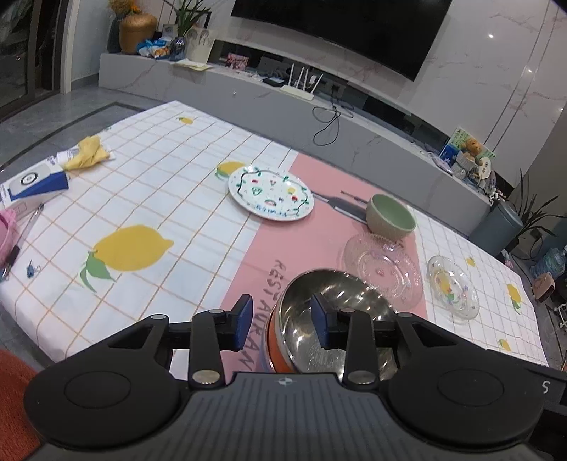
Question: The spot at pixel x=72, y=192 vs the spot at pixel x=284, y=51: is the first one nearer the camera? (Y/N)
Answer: Y.

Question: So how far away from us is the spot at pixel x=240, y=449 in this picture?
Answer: Approx. 0.04 m.

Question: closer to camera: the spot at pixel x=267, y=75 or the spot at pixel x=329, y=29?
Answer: The spot at pixel x=329, y=29.

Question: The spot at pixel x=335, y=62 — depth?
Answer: Approx. 1.36 m.

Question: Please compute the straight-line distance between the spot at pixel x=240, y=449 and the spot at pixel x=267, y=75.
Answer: Approx. 1.82 m.

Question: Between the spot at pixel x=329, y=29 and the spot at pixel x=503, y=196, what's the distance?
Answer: Approx. 1.65 m.

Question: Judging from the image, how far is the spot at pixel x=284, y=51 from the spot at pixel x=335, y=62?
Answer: Approx. 0.33 m.

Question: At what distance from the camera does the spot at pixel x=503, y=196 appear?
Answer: Approx. 1.44 m.

